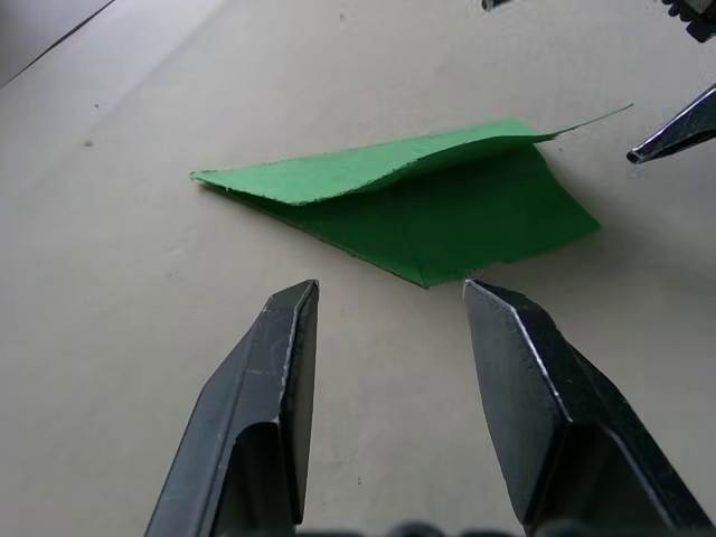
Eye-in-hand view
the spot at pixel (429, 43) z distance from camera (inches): 9.5
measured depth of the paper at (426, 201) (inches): 7.2
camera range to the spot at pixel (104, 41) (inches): 9.3
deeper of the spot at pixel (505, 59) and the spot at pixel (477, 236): spot at pixel (505, 59)
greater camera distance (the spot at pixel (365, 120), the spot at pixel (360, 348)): spot at pixel (365, 120)
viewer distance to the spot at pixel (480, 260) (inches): 6.6
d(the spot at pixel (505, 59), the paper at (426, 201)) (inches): 4.4
